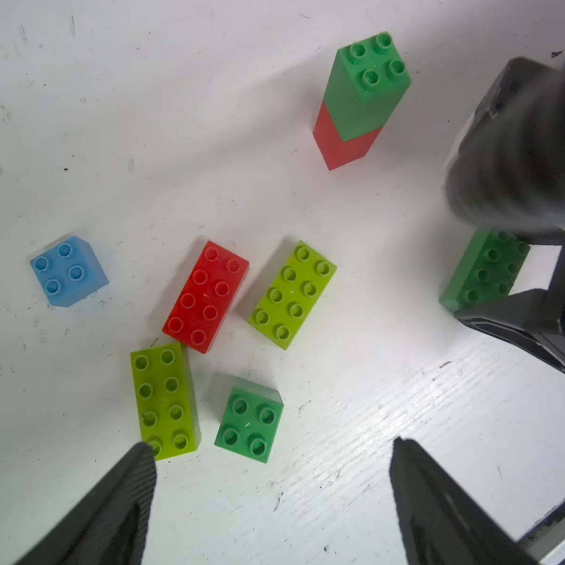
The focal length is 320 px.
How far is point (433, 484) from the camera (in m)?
0.075
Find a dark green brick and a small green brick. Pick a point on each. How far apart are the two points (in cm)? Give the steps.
Dark green brick: pixel (483, 271), depth ~ 21.7 cm
Small green brick: pixel (249, 420), depth ~ 18.0 cm
Gap in the image plane ~ 17.6 cm
Depth gap = 21.7 - 18.0 = 3.7 cm
Straight-line distance = sqrt(gap in the image plane**2 + depth gap**2) = sqrt(17.6**2 + 3.7**2) = 18.0 cm
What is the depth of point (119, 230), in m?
0.229
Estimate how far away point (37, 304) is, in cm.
21.8
